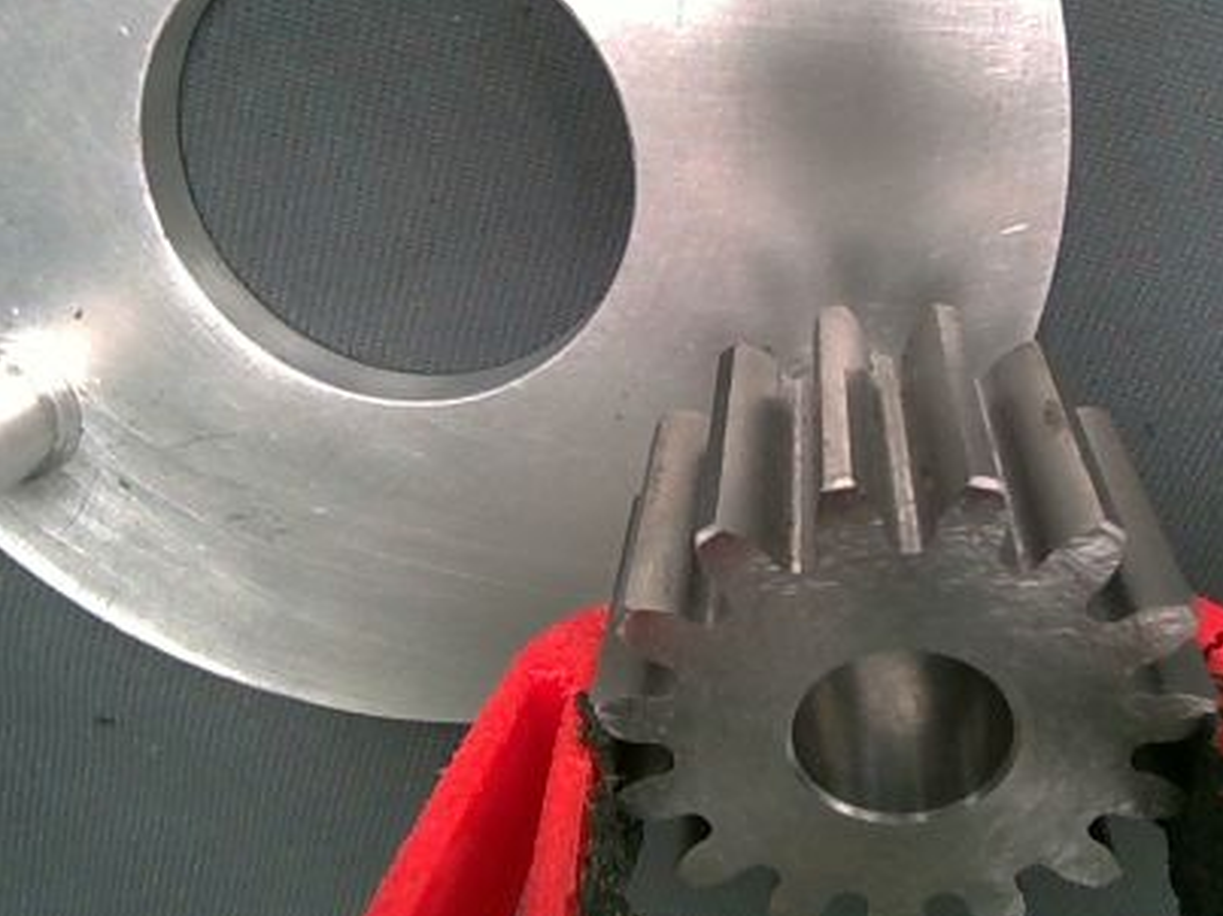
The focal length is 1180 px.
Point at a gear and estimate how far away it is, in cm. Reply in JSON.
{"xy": [854, 544], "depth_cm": 7.3}
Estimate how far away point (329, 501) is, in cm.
13.3
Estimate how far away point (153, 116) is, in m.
0.119
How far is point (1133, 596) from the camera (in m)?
0.075
